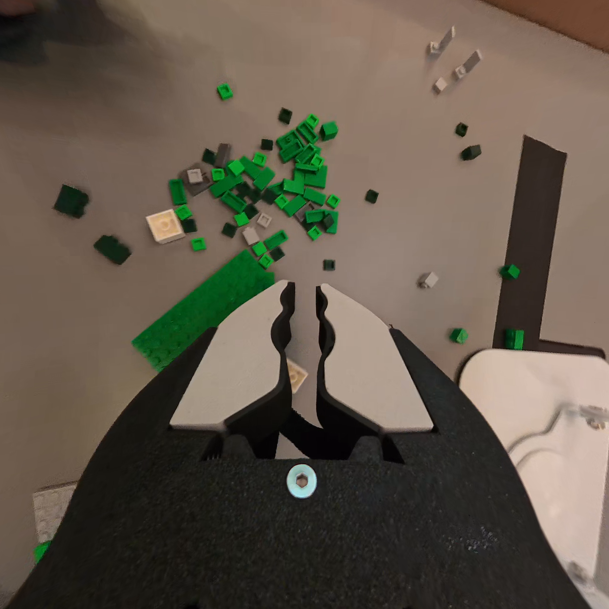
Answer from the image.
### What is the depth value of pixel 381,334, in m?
0.092

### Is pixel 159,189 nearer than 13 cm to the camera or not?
Nope.

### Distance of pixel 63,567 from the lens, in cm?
4.2

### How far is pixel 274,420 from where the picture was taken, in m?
0.072

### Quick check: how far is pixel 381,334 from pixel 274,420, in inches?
1.8

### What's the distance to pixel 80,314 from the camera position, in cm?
16.3

